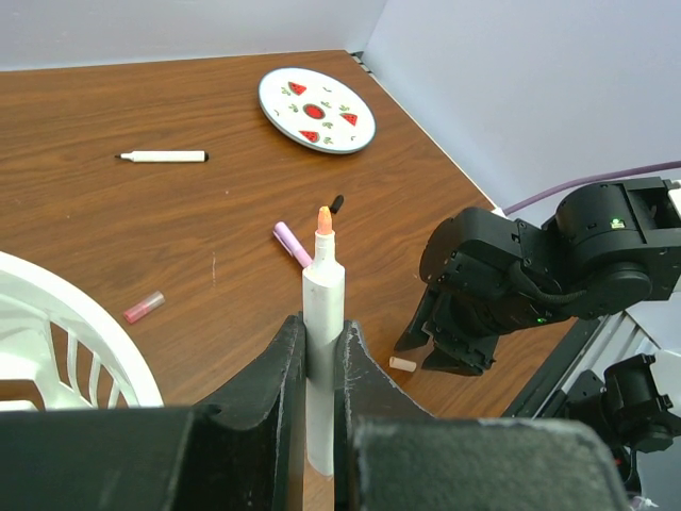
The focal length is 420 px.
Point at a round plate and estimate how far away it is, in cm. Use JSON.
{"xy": [313, 109], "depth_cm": 70.7}
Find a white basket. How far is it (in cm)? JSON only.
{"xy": [36, 298], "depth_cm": 25.0}
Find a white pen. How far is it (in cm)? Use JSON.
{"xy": [138, 157], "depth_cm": 51.2}
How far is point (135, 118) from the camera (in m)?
0.551
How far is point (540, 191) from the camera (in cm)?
76.8
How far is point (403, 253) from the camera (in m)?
0.605
